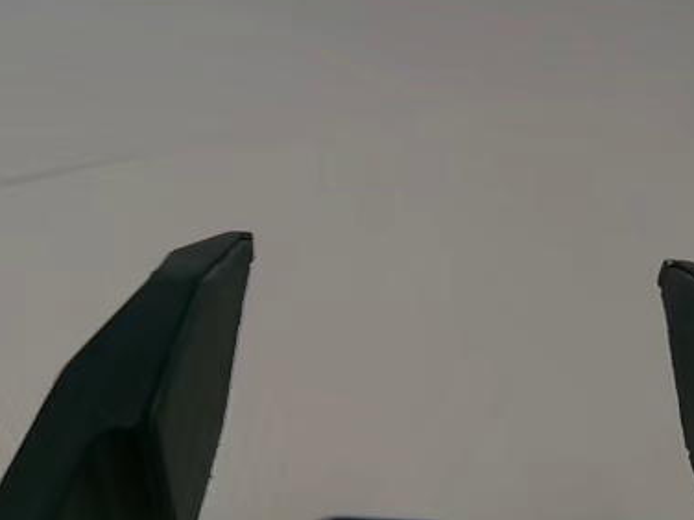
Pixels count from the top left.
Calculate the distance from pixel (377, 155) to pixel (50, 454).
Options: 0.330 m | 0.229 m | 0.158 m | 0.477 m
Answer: 0.330 m
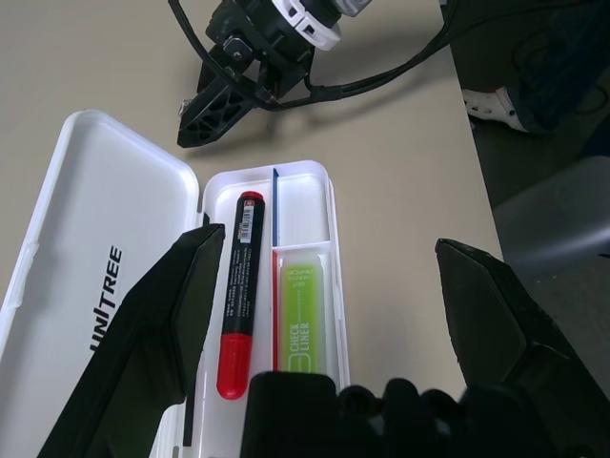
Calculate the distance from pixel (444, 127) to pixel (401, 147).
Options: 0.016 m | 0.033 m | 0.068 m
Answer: 0.033 m
